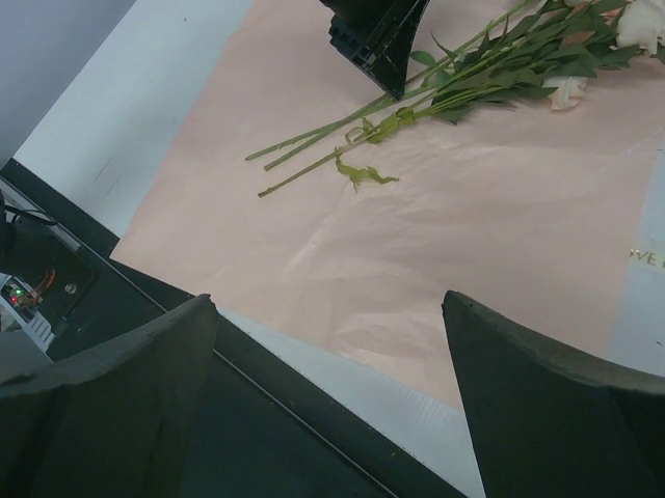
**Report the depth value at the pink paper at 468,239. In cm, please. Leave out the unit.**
38.2

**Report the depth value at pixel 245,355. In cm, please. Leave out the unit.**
42.2

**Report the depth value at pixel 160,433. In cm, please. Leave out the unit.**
10.1

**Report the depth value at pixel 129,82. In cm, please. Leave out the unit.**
63.3

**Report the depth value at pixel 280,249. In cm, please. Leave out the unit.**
44.5

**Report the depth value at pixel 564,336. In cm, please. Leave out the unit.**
33.0

